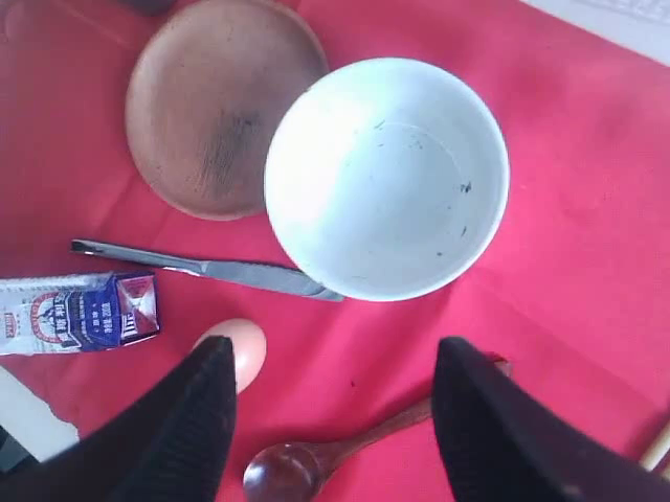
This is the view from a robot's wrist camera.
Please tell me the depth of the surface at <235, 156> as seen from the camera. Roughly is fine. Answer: 0.34 metres
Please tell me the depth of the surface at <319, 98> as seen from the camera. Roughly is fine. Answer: 0.29 metres
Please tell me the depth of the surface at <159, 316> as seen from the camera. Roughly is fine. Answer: 0.36 metres
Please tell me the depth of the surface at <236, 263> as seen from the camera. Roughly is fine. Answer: 0.35 metres
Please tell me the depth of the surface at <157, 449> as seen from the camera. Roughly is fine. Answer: 0.07 metres
